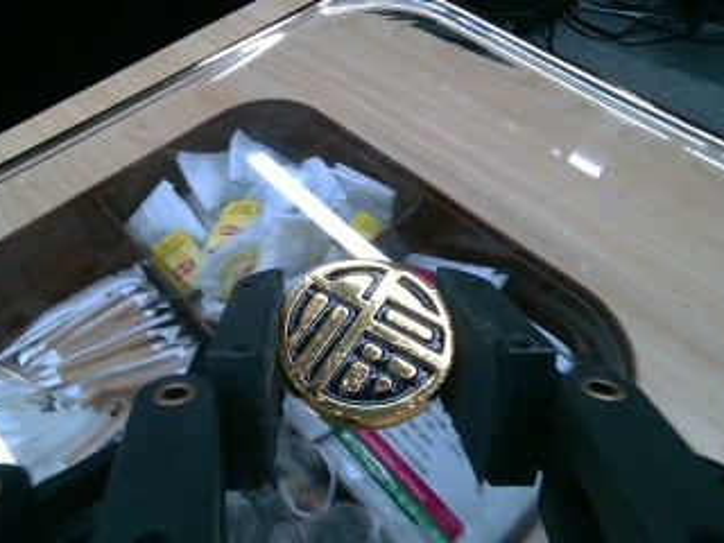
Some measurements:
### Judge whether the spot at pixel <245, 335> lies more than 0.16 m away from the camera. Answer yes or no.
No

### I want to know how far the spot at pixel <639, 299> is from the lid at <632, 170>. Tell me briefly.
They're about 0.104 m apart.

### closer to camera: the spot at pixel <476, 313> or the spot at pixel <505, 145>? Tell me briefly.
The spot at pixel <476, 313>, by the look of it.

### What's the distance to the spot at pixel <639, 299> from the camera position? Tell me briefly.
It's roughly 0.286 m from the lens.

### From this vantage point, how far off is the lid at <632, 170>? Tell me briefly.
It's 0.344 m away.

### Is the spot at pixel <385, 369> less than 0.2 m from the camera? Answer yes or no.
Yes

